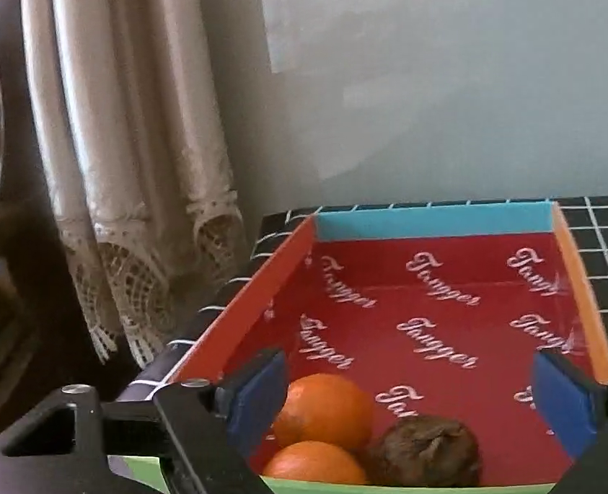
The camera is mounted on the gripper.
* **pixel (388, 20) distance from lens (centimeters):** 51.4
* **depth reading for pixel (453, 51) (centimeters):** 50.0
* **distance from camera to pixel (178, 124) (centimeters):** 57.4
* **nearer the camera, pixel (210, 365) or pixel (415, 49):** pixel (210, 365)
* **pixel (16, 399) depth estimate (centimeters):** 58.5
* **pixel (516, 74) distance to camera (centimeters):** 48.3
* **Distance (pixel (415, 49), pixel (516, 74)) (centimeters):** 10.6
